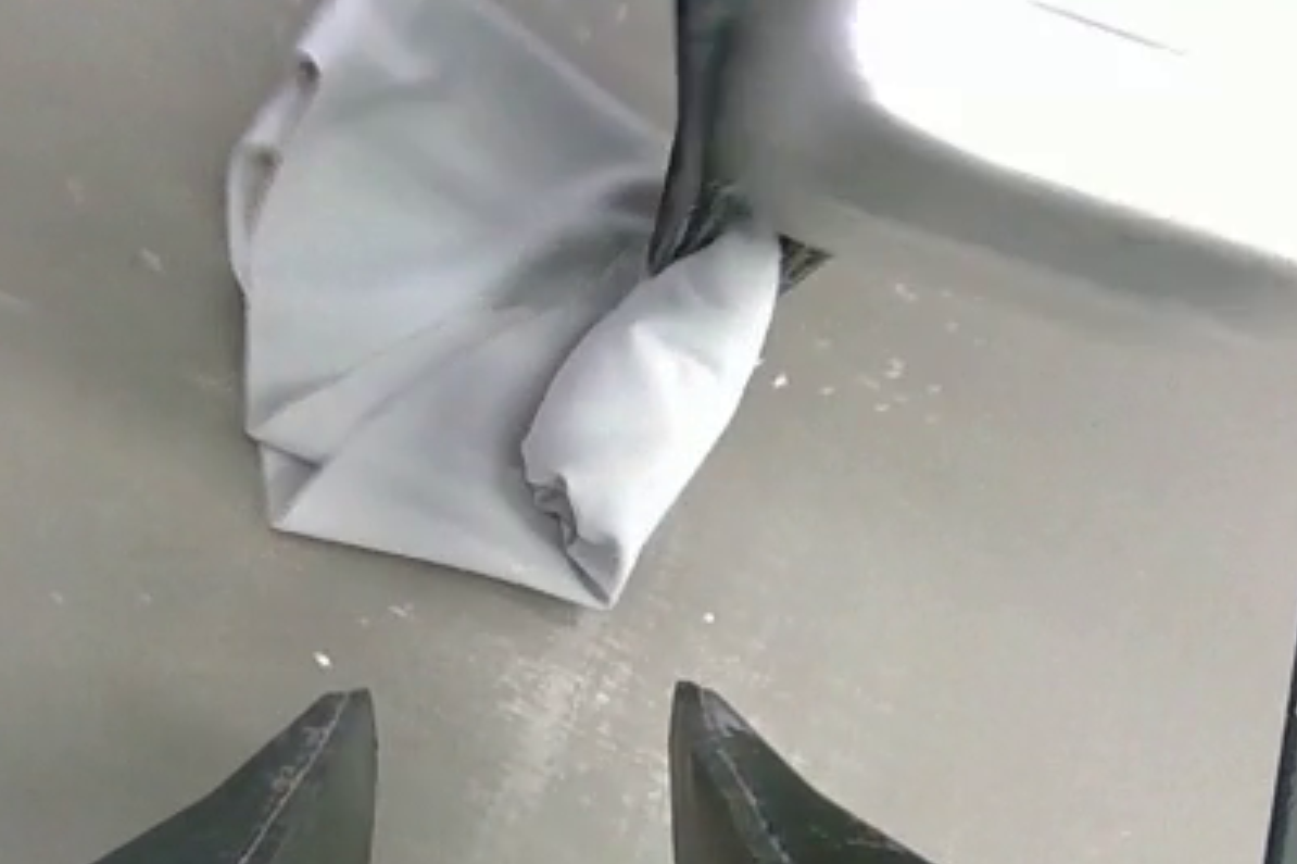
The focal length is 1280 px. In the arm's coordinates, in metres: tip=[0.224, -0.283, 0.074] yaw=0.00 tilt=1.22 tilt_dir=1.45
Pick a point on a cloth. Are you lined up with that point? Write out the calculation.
Cloth: pixel (480, 386)
Going straight down, the gripper lands at: (392, 803)
Error right in the picture ≈ 0.014 m
Error up in the picture ≈ 0.078 m
Picture right, in the arm's axes = (cos(yaw), sin(yaw)) = (cos(0.00), sin(0.00)) = (1.000, 0.000)
Picture up, in the arm's axes = (-sin(yaw), cos(yaw)) = (0.000, 1.000)
Move = error right × picture right + error up × picture up = 0.014 × (1.000, 0.000) + 0.078 × (0.000, 1.000) = (0.014, 0.078) m
New position = tip + move = (0.224, -0.283) + (0.014, 0.078) = (0.238, -0.205) m
Distance to move = √(0.014² + 0.078²) = 0.079 m
Lined up (within 0.02 m)? 0.079 ≥ 0.02, so no
